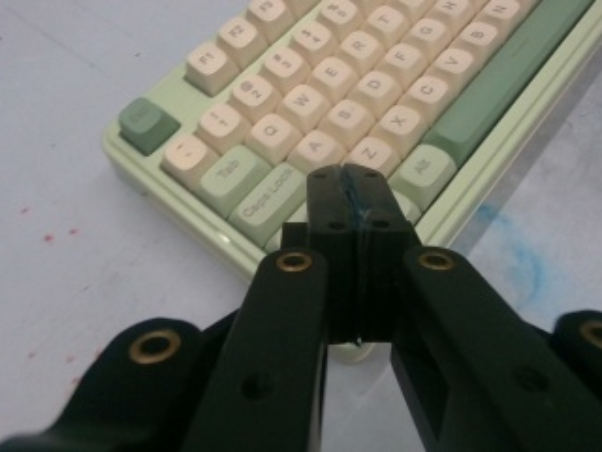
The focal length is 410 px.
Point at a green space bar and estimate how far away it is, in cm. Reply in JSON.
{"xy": [456, 134], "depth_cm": 15.3}
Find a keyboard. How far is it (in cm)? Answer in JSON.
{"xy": [409, 89], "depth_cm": 16.4}
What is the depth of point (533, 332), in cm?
6.0
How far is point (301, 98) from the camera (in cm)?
16.7
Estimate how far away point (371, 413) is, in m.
0.141
